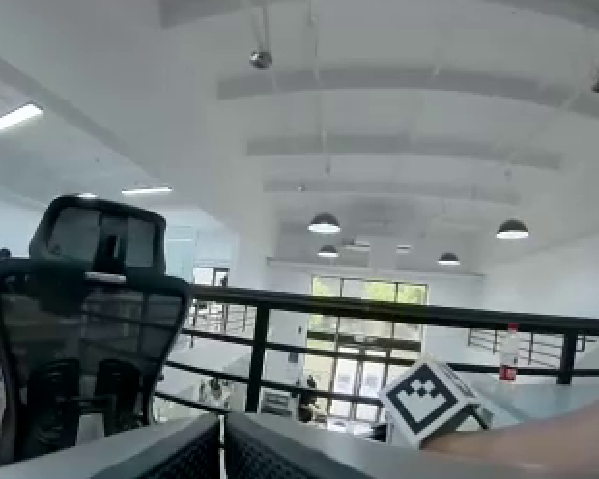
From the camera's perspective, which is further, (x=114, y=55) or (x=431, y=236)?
(x=431, y=236)

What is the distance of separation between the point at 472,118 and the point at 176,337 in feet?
15.41

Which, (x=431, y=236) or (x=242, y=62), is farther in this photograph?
(x=431, y=236)

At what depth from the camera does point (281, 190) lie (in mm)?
6045

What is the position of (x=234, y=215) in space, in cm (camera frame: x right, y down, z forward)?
(-109.3, -43.0, 495.4)

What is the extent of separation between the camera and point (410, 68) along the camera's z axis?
10.795 ft

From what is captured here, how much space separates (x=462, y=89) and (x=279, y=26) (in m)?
2.21

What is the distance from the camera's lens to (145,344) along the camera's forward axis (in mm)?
674

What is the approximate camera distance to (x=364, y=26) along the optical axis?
2.72 metres

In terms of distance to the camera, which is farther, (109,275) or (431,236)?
(431,236)

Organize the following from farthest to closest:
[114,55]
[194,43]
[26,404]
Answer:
[194,43] > [114,55] > [26,404]

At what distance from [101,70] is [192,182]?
5.744 feet

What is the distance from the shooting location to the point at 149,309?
0.66 m

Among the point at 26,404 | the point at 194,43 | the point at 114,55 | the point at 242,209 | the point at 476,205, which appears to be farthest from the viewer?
the point at 476,205

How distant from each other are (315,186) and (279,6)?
12.265 feet

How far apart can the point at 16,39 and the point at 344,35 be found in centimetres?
289.6

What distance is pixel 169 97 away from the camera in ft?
8.93

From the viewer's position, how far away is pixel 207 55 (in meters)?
2.98

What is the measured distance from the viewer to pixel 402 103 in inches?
151.66

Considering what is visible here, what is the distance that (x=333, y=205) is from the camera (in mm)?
6736

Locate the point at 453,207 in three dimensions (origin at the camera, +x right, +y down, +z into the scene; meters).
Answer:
(3.202, -0.690, 6.111)

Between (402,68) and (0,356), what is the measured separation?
4156 mm

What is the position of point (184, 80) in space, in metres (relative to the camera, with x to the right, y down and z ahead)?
(-1.209, -1.868, 2.986)
